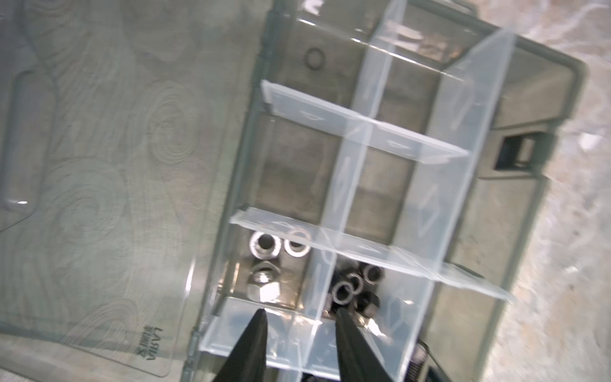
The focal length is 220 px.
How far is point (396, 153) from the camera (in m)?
0.18
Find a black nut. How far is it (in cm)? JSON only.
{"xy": [366, 301], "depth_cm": 18.0}
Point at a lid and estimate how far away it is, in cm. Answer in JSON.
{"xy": [126, 85], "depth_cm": 16.4}
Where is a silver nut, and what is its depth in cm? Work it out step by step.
Location: (264, 244)
Edges: (249, 242), (279, 251)
Apparent size = sqrt((279 - 249)**2 + (251 - 242)**2) = 31 px
Actual size ~ 2.5 cm
Depth = focal length * actual size / apparent size = 220 * 2.5 / 31 = 17.7 cm
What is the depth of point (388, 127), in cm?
12.2
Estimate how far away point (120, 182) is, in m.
0.17
